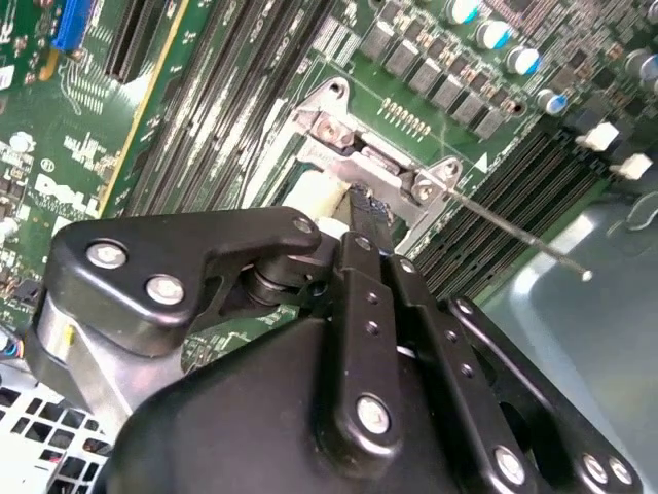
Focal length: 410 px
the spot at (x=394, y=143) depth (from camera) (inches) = 6.3
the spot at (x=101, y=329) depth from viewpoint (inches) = 2.6
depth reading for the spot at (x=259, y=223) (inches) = 4.0
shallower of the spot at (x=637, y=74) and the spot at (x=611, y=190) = spot at (x=637, y=74)
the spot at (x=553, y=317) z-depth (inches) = 6.7
